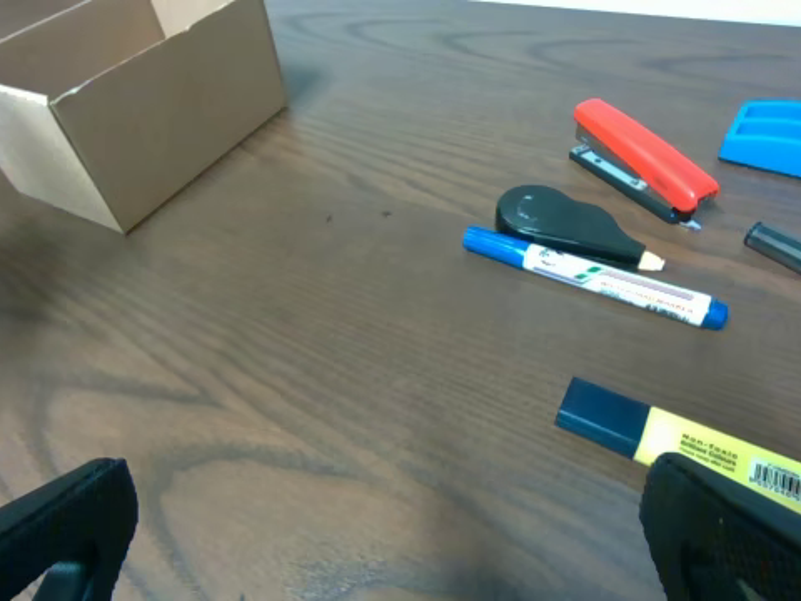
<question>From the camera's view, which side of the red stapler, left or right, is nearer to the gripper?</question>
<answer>left</answer>
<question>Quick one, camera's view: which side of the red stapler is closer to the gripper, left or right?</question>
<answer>left</answer>
